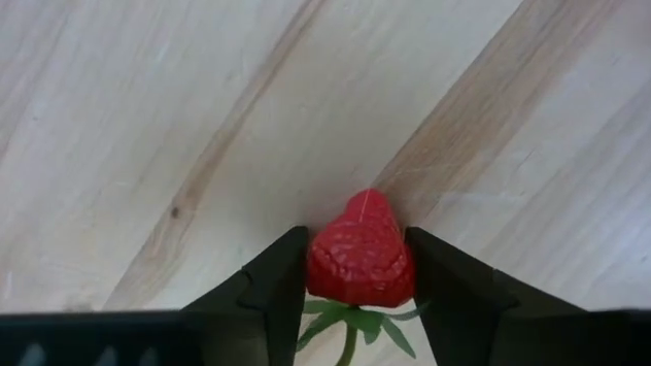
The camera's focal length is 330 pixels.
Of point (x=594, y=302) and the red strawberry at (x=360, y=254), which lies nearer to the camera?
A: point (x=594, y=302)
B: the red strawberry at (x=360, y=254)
B: the red strawberry at (x=360, y=254)
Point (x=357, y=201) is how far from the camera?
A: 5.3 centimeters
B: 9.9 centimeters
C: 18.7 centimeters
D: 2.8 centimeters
B: 9.9 centimeters
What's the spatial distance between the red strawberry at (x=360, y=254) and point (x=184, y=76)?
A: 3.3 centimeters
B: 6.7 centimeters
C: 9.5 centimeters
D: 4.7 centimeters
B: 6.7 centimeters
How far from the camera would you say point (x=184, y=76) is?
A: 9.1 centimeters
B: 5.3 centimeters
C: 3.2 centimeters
A: 9.1 centimeters
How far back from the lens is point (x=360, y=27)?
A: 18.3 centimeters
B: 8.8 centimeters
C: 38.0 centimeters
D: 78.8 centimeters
B: 8.8 centimeters
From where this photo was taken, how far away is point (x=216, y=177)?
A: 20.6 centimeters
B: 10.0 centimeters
B: 10.0 centimeters
